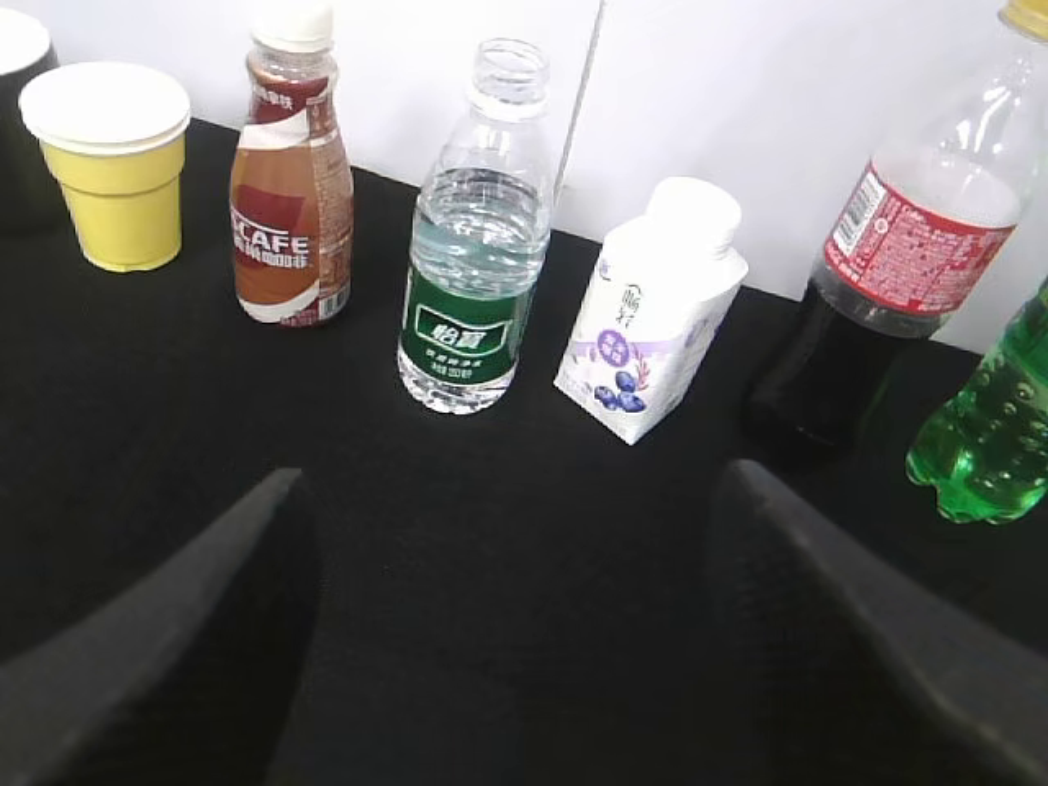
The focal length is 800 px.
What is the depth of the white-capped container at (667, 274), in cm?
37.2
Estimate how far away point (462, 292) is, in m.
0.335
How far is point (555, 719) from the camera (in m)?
0.290
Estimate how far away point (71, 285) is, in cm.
39.3
